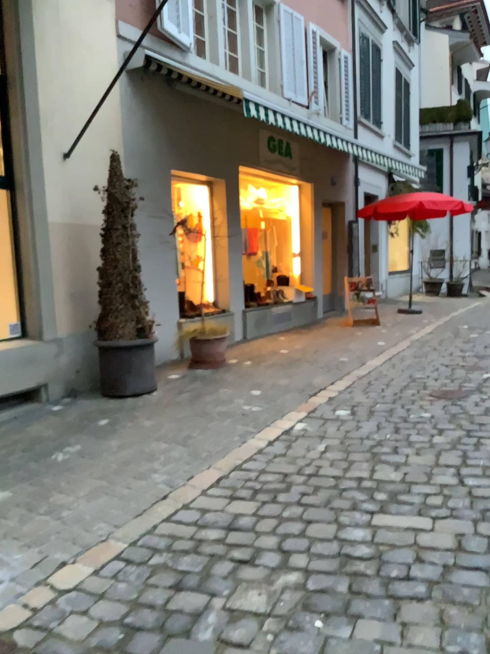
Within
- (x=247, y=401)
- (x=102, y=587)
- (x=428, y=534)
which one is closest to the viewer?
(x=102, y=587)

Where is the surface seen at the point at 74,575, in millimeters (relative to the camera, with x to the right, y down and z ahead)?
(-737, 1105, 2373)

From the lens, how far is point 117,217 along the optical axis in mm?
4875

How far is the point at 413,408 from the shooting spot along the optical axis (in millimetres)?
4289

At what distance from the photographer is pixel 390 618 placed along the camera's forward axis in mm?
1926

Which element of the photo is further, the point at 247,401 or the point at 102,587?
the point at 247,401

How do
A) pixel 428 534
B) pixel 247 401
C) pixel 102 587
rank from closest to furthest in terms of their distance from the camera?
pixel 102 587 < pixel 428 534 < pixel 247 401

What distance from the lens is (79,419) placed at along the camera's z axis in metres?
4.35

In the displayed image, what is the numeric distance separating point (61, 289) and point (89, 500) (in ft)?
8.14

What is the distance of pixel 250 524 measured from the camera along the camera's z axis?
2719mm

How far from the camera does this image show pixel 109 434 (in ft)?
13.1

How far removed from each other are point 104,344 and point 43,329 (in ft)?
1.79

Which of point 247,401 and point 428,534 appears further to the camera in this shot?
point 247,401

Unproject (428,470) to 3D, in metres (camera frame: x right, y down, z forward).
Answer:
(1.05, 0.86, 3.12)

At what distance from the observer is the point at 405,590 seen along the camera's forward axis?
81.3 inches

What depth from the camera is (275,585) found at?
86.3 inches

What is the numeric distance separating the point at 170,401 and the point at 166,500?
1.77 m

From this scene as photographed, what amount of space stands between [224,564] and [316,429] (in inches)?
69.8

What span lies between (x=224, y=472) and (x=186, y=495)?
0.36 metres

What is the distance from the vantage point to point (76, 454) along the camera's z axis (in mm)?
3639

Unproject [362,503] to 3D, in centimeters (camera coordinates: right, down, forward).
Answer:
(61, 94, 281)

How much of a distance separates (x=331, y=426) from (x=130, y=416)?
1599 millimetres
